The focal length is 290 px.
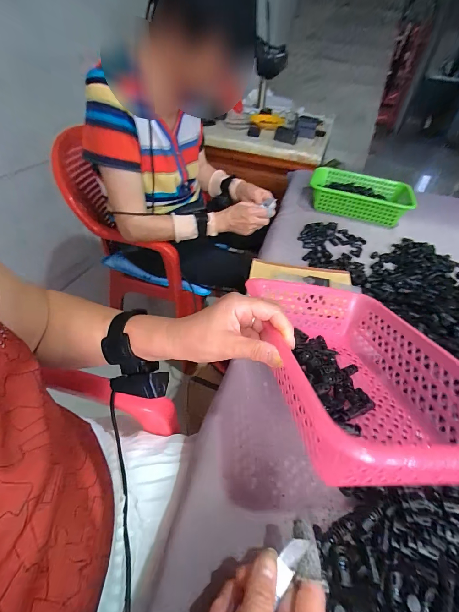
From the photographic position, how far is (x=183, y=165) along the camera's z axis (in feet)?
2.496

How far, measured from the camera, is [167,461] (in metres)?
0.402

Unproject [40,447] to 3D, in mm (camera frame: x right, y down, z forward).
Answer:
(-132, 99, 204)

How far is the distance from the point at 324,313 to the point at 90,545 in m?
0.406

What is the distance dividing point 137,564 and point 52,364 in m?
0.248

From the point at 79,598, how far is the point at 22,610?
78mm

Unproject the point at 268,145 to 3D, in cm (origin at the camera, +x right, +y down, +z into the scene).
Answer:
(21.9, -89.4, 163.6)

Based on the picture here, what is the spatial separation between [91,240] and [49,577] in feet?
4.125

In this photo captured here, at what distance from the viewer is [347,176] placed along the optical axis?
3.282ft

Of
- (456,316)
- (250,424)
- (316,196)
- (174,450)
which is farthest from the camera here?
(316,196)

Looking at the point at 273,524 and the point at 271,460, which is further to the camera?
the point at 271,460

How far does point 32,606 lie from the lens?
0.205 meters

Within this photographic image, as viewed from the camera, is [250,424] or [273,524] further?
[250,424]

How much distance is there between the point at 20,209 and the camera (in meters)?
1.148

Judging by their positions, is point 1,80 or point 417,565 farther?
point 1,80

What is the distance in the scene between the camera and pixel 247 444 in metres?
0.350

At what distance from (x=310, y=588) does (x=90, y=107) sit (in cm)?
78.1

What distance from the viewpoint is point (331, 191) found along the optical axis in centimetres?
86.2

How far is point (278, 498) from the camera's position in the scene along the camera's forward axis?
1.026 ft

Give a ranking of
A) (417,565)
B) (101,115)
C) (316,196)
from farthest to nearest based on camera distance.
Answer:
1. (316,196)
2. (101,115)
3. (417,565)

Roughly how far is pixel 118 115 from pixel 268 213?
15.25 inches

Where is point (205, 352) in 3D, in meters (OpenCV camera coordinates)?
(-0.024, 0.046, 0.293)

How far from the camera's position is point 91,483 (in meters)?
0.281
